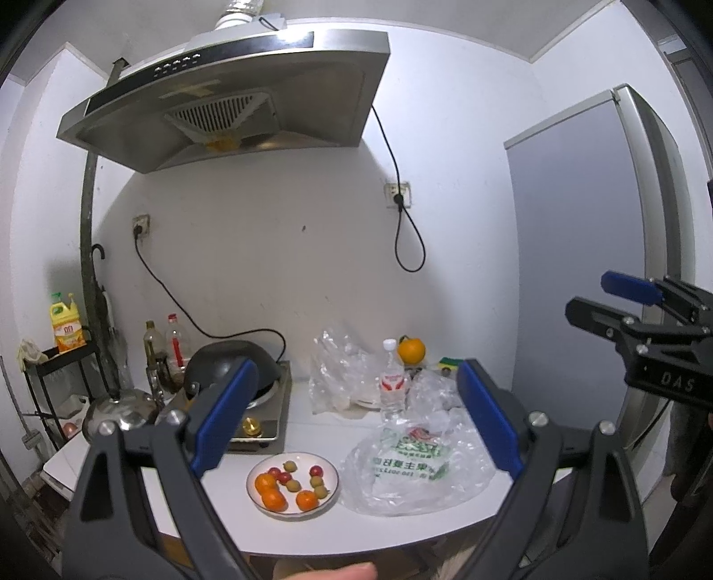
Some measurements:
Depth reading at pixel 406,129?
approx. 91 centimetres
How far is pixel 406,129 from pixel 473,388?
approx. 105 centimetres
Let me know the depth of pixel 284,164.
approx. 87 centimetres
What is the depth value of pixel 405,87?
approx. 89 centimetres
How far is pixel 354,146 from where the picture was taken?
approx. 88 centimetres
